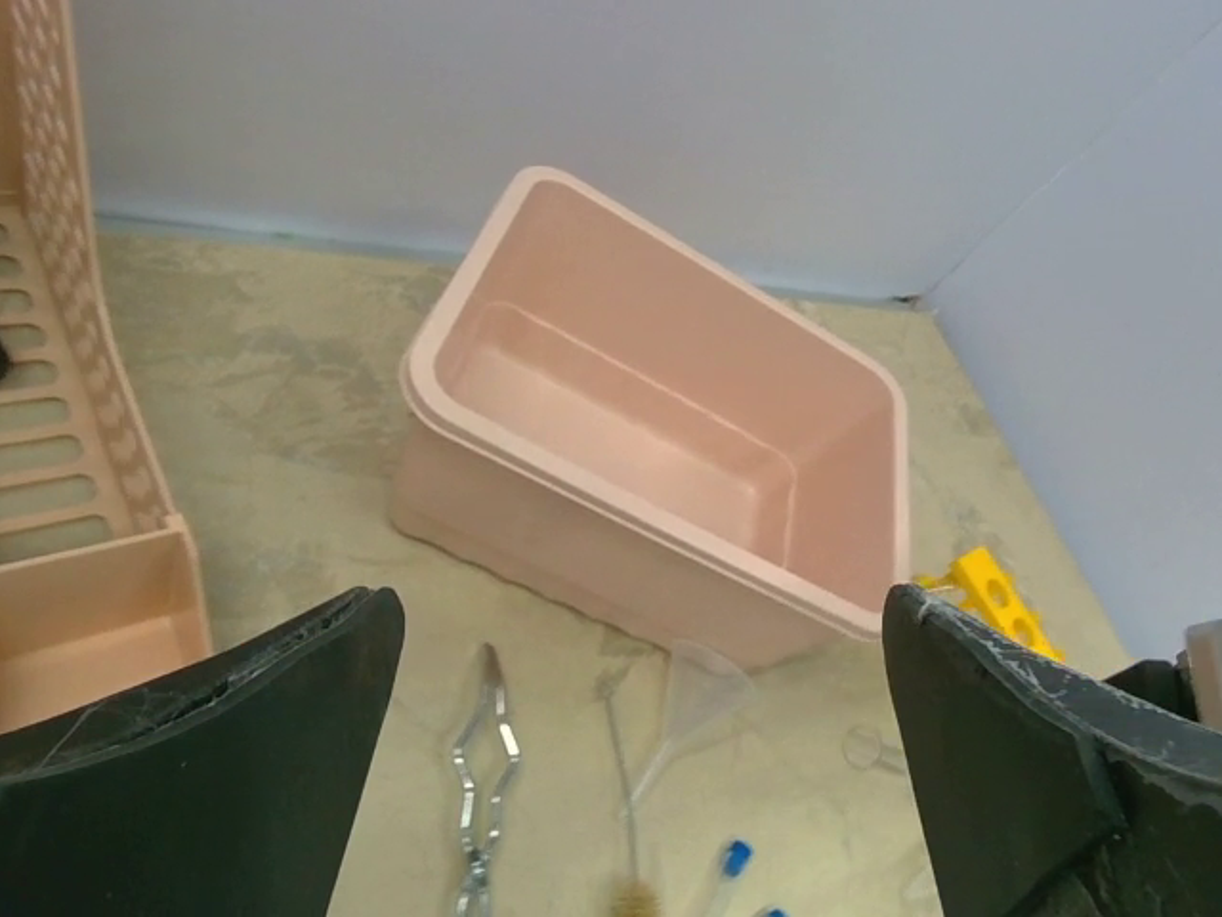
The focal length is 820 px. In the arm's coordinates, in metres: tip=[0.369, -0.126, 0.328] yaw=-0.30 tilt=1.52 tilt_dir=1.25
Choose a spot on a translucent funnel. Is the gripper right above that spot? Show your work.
Translucent funnel: pixel (711, 686)
Where the gripper would land: (324, 912)
Offset right in the picture ~ 0.203 m
Offset up in the picture ~ 0.151 m
Picture right, in the arm's axes = (cos(yaw), sin(yaw)) = (cos(-0.30), sin(-0.30)) = (0.955, -0.296)
Picture up, in the arm's axes = (-sin(yaw), cos(yaw)) = (0.296, 0.955)
Move = offset right * picture right + offset up * picture up = 0.203 * (0.955, -0.296) + 0.151 * (0.296, 0.955) = (0.239, 0.084) m
New position = tip + move = (0.369, -0.126) + (0.239, 0.084) = (0.608, -0.042) m
Length of the move = sqrt(0.239**2 + 0.084**2) = 0.253 m
Lined up (within 0.02 m)? 0.253 >= 0.02, so no
